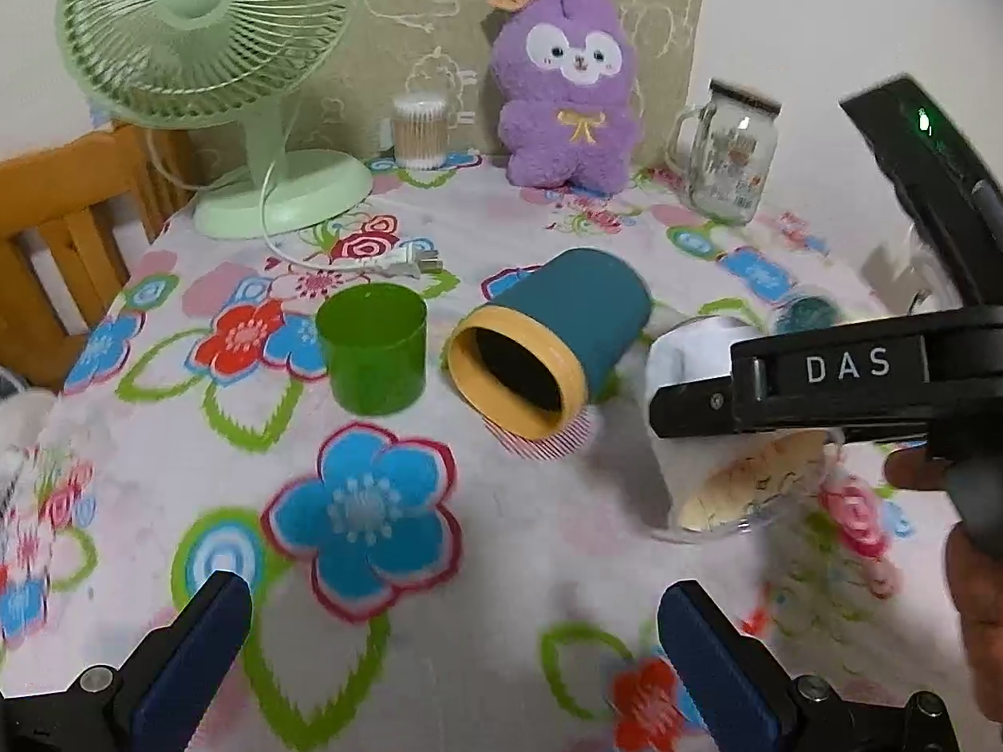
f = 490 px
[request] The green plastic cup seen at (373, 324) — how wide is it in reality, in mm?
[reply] Approximately 48 millimetres.
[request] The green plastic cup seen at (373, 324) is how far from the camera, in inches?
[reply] Approximately 9.4 inches.
